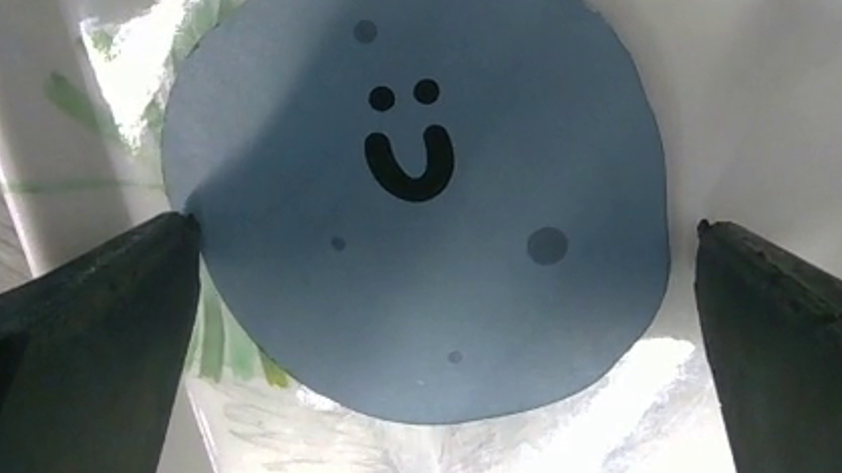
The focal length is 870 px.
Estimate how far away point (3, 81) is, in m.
0.136
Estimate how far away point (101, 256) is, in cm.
12.2
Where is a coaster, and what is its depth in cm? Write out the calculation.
Pixel: (413, 162)
Opposite edges: (171, 202), (666, 181)
Size in the image = √((666 − 171)² + (202 − 181)²) = 495 px
True size ≈ 8.6 cm
Distance from the camera = focal length × true size / size in the image = 870 × 8.6 / 495 = 15.1 cm
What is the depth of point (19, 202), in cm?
13.7
